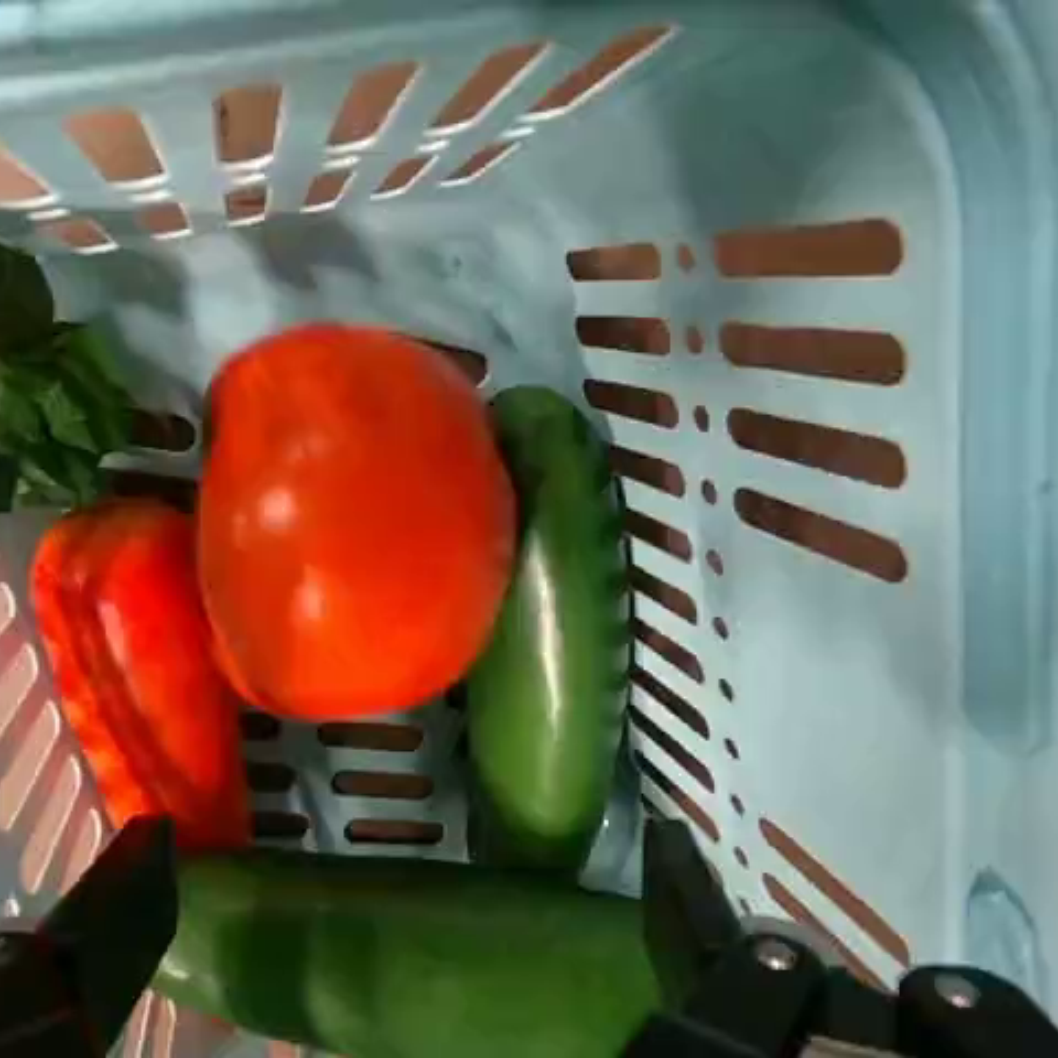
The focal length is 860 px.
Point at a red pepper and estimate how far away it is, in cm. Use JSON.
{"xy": [139, 662], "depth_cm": 19.6}
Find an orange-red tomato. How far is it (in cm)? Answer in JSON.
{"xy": [347, 519], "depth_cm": 16.6}
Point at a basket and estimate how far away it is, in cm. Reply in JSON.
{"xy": [856, 329], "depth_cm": 13.4}
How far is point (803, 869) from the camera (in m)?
0.19
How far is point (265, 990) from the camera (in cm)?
20.2
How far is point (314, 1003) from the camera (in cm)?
20.3
